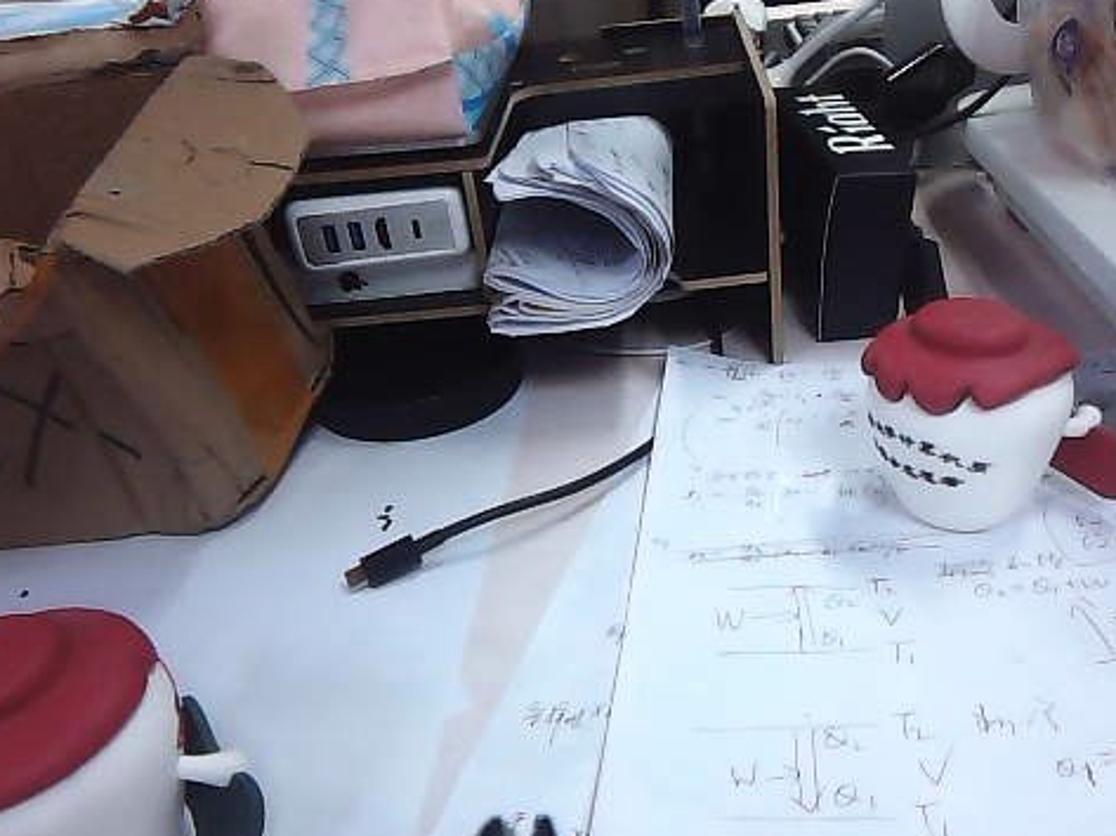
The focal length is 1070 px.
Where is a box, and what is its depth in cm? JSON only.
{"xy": [95, 383], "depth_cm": 36.5}
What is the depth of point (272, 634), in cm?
35.9
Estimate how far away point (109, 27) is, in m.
0.423
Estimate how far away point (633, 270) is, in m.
0.447
